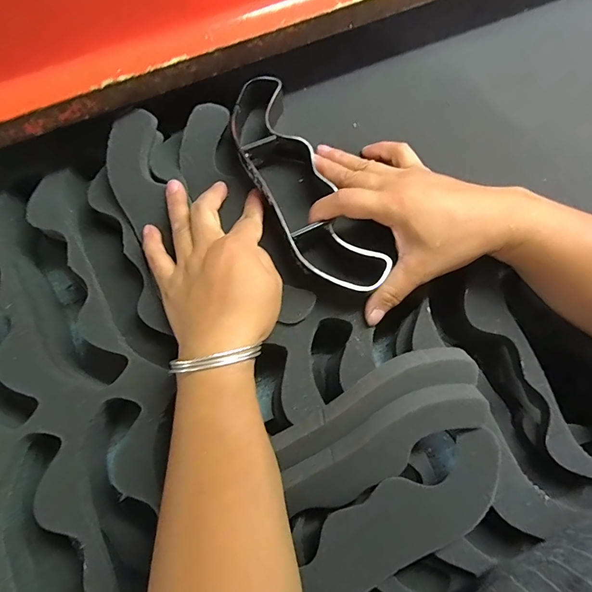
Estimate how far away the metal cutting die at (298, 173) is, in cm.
32.2
